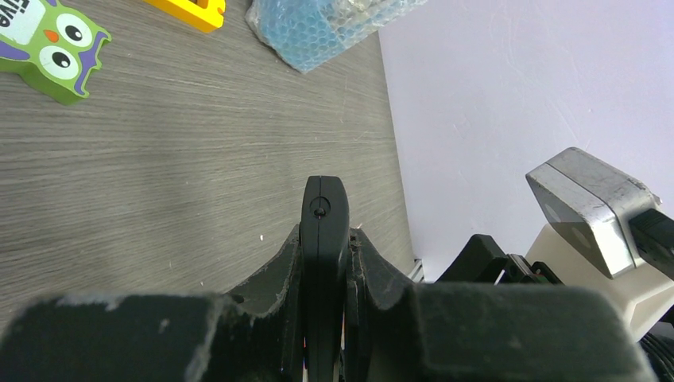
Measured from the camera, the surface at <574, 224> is 134 millimetres away.
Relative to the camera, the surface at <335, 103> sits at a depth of 524 millimetres.
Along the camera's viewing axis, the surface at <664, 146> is 620 millimetres out.
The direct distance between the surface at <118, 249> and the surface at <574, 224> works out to 243 millimetres.
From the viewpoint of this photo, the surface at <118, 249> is 212 millimetres away.
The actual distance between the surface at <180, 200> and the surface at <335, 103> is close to 323 millimetres.
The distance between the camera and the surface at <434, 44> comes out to 761 millimetres.
